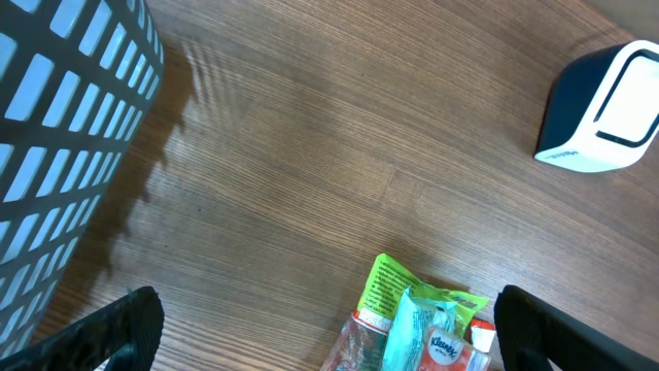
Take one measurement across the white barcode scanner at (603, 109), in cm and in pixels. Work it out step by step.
Actual span ≈ 13.4 cm
Endpoints: (589, 172), (619, 45)
Apparent span = √((619 - 589)² + (172 - 45)²) = 130 px
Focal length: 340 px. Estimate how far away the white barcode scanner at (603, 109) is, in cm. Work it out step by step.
Depth = focal length · actual span / apparent span = 340 · 13.4 / 130 = 35.0 cm
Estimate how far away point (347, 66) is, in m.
0.346
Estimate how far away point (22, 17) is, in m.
0.120
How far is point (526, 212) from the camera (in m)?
0.392
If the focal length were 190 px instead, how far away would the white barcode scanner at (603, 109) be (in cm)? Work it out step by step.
Depth = focal length · actual span / apparent span = 190 · 13.4 / 130 = 19.6 cm
